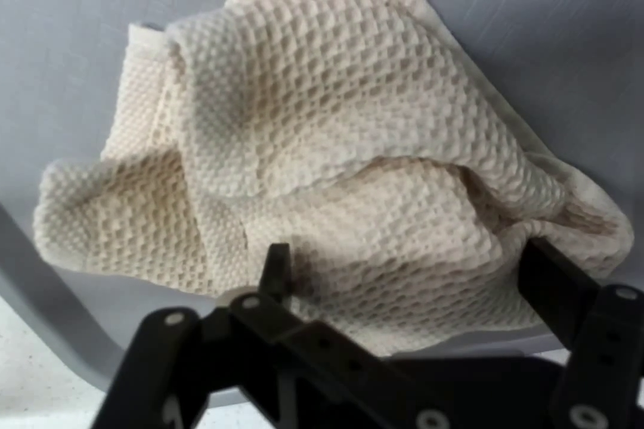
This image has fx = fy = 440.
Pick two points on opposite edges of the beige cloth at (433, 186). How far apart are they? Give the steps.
True size ≈ 19.9 cm
Edge pixels: (118, 99), (633, 242)
Apparent size = √((633 − 118)² + (242 − 99)²) = 534 px
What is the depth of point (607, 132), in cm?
16.5
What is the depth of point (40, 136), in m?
0.18
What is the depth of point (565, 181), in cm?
16.4
